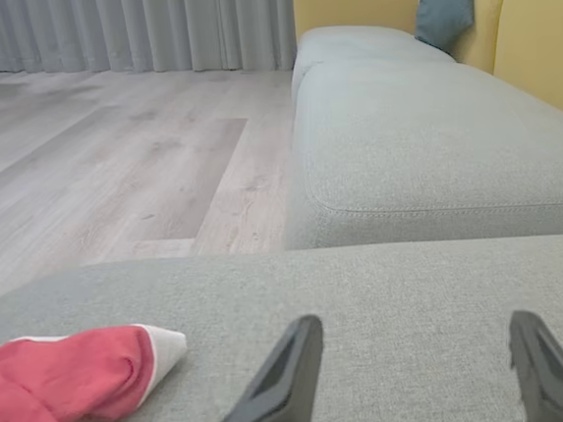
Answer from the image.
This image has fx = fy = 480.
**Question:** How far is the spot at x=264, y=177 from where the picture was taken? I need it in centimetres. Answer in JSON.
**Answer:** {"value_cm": 169.9}

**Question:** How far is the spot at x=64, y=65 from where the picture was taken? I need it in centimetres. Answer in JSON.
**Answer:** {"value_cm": 385.8}

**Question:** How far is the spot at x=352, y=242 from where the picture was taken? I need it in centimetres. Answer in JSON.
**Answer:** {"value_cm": 56.8}

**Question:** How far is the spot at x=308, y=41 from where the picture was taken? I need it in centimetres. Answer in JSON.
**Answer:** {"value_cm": 219.4}

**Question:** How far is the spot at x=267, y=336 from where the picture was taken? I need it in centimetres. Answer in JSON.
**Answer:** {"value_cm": 29.5}

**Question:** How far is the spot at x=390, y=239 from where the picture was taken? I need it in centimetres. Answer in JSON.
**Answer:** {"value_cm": 55.6}

